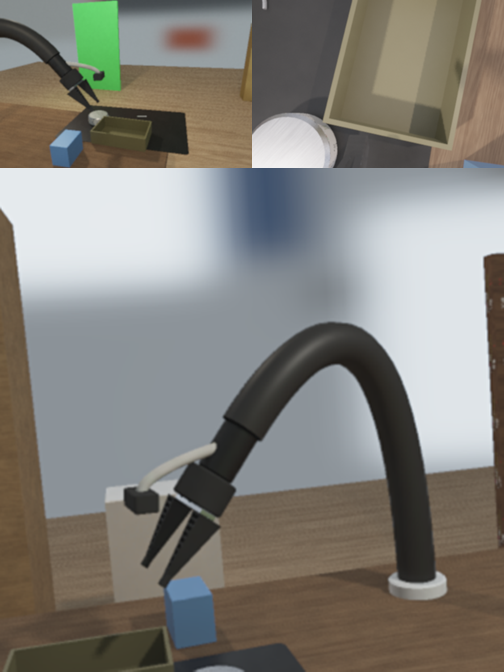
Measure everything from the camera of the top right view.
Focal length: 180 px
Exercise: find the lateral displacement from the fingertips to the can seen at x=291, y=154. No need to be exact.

left by 13 cm

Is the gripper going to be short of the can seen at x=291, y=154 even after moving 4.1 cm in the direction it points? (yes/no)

yes

